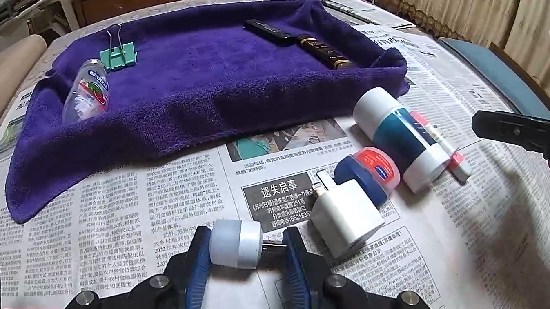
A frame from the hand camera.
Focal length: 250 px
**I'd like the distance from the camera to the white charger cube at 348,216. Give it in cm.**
10.8 centimetres.

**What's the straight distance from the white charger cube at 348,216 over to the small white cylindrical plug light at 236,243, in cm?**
5.2 centimetres.

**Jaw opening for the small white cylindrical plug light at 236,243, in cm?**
2.3 centimetres.

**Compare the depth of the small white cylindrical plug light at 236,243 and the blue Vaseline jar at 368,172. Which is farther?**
The blue Vaseline jar.

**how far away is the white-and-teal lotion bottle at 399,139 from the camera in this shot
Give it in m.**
0.140 metres.

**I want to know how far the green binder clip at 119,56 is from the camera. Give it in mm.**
232 millimetres.

